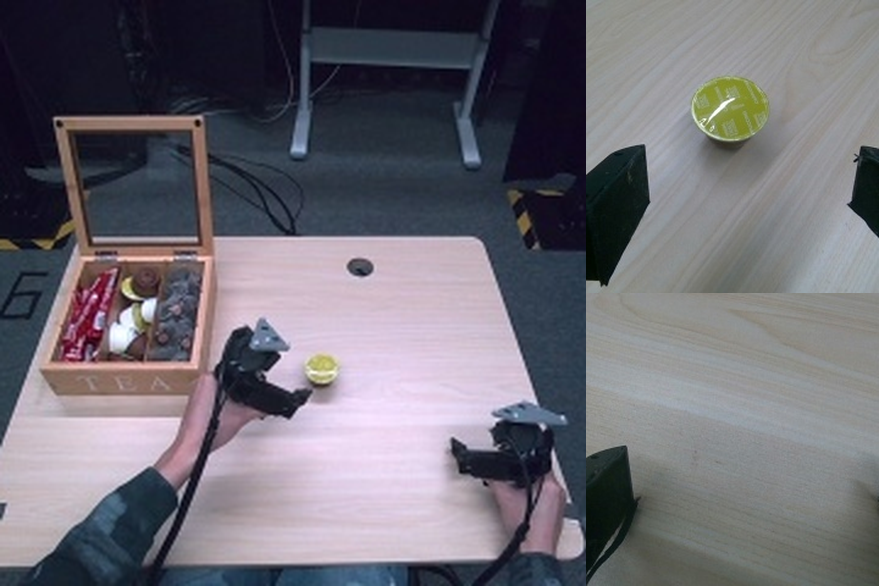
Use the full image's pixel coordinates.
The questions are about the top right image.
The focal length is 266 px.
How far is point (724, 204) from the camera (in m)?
0.18
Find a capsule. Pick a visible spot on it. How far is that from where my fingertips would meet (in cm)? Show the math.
Where the fingertips would meet: at (750, 164), depth ≈ 11.4 cm
Capsule: at (730, 109), depth ≈ 17.8 cm
Ahead = object depth − fingertip depth = 17.8 − 11.4 = 6.4 cm
Right of the fingertips ≈ -0.8 cm
Down from the fingertips ≈ -3.3 cm
Distance = √(ahead² + right² + down²) = √(6.4² + (-0.8)² + (-3.3)²) = 7.2 cm
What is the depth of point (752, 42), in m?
0.26
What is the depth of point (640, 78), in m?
0.24
